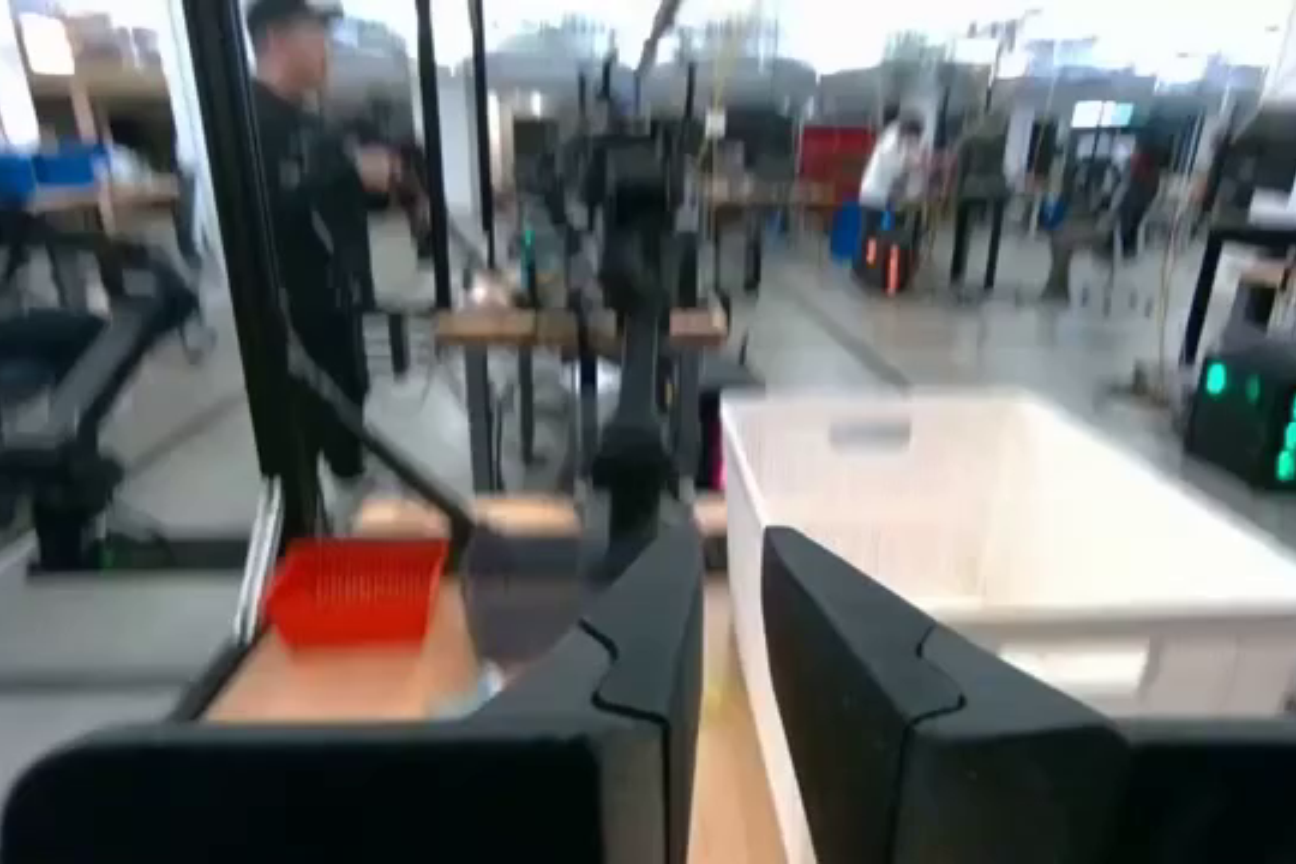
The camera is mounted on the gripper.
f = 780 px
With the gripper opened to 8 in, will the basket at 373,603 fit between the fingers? Yes
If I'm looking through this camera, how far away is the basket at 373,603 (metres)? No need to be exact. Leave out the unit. 0.68
